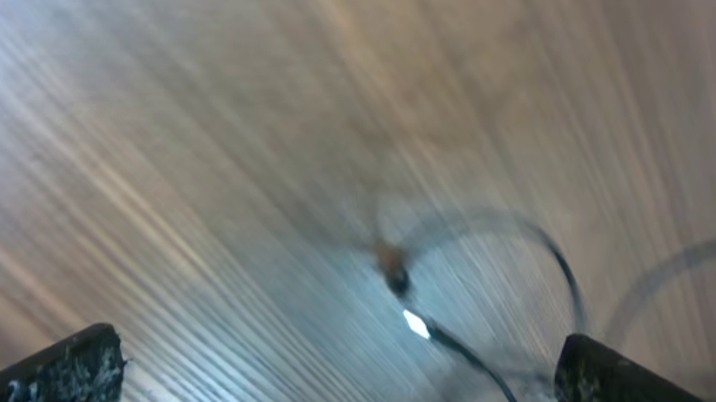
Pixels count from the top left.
[INFO] distance from camera to the spot at pixel (108, 185): 240 mm
[INFO] the spot at pixel (304, 230) distance from lens: 283 mm
[INFO] depth of the spot at pixel (148, 391): 299 mm
[INFO] depth of the spot at pixel (108, 31): 213 mm
[INFO] shallower of the spot at pixel (422, 313) and the spot at pixel (615, 27): The spot at pixel (615, 27)
[INFO] camera depth of the spot at pixel (581, 79): 295 mm
